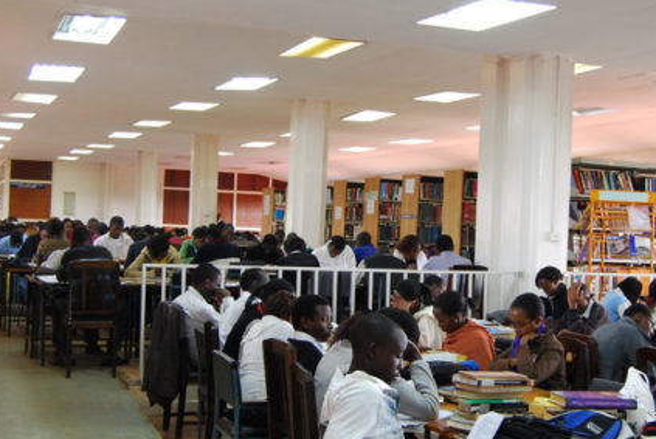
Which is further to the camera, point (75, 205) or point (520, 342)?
point (75, 205)

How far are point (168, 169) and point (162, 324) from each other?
2152 cm

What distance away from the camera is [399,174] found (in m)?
23.6

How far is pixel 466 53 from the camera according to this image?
8.71m

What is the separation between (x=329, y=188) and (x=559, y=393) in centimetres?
1620

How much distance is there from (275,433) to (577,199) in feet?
21.0

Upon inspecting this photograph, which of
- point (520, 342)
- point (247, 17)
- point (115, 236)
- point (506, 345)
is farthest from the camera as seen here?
point (115, 236)

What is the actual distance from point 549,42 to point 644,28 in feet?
3.03

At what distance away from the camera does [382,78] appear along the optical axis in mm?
10539

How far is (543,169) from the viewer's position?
27.2ft

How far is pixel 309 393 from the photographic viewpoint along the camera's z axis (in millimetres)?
3190

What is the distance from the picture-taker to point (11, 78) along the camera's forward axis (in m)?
11.9

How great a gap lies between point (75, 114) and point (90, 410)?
9753 mm

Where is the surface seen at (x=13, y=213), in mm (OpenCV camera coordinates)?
(-8678, -164, 25695)

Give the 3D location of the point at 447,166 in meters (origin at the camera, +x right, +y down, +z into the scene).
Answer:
(2.79, -1.23, 20.85)

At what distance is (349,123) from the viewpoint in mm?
15076

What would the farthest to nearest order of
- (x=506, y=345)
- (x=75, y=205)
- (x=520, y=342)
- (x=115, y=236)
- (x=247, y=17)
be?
1. (x=75, y=205)
2. (x=115, y=236)
3. (x=247, y=17)
4. (x=506, y=345)
5. (x=520, y=342)

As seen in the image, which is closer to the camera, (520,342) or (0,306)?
(520,342)

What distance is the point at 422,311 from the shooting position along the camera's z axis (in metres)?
5.75

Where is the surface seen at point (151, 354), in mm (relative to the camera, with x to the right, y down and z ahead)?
(-1135, 873, 5903)

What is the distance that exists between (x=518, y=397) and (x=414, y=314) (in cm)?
223

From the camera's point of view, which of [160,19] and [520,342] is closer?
[520,342]

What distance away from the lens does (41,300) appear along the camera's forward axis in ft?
27.9
